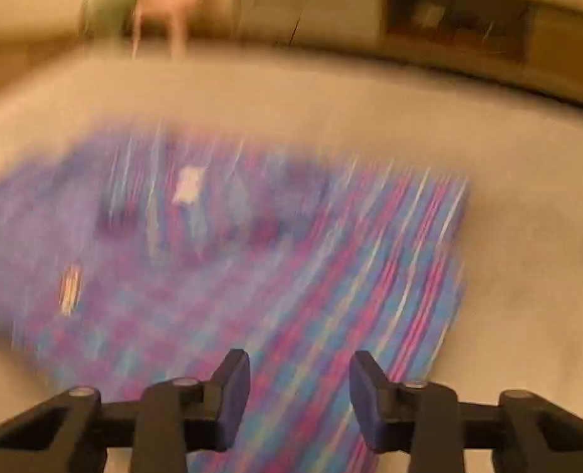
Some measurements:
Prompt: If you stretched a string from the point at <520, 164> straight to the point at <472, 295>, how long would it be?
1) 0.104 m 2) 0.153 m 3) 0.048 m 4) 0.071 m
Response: 2

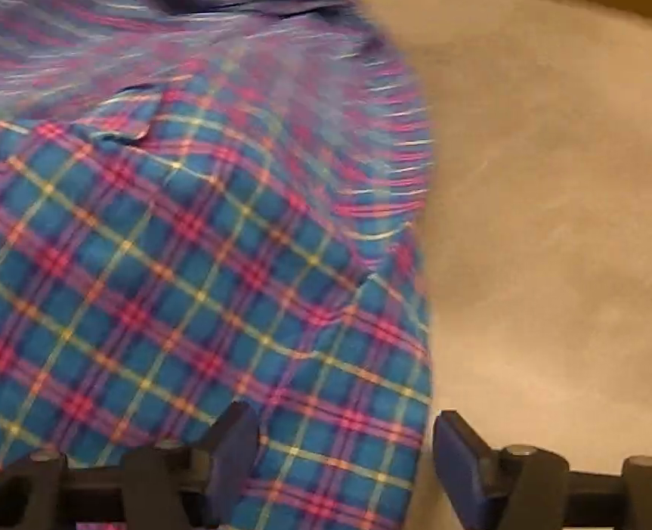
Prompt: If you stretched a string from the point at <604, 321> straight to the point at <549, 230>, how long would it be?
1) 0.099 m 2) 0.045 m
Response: 2

